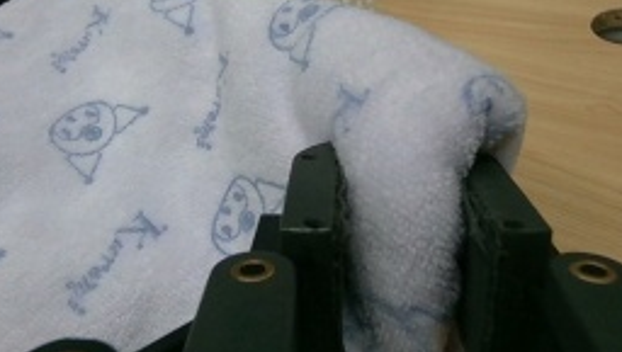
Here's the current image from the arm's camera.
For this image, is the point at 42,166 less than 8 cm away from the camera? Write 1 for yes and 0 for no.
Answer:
0
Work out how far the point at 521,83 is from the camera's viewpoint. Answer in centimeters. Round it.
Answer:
36 cm.
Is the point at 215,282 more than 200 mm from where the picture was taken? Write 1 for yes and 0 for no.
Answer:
0
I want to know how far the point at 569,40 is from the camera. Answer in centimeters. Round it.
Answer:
38 cm.
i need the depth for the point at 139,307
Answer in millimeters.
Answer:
105 mm.
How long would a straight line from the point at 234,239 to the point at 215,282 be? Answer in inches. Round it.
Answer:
2 in.
